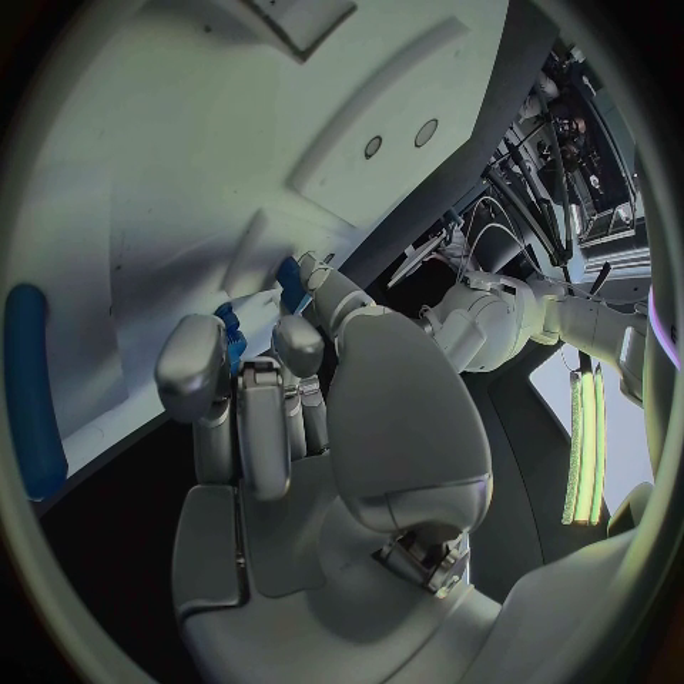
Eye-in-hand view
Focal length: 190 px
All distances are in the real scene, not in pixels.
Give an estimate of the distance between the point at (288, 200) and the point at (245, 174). approx. 31 millimetres
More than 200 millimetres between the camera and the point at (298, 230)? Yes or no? no
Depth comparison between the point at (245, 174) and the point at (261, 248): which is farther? the point at (261, 248)
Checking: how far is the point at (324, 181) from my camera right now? approx. 85 millimetres
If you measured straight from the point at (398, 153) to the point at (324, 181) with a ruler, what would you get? approx. 60 millimetres
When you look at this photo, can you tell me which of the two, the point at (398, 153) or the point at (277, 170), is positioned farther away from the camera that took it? the point at (398, 153)
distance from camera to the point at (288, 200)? approx. 89 millimetres
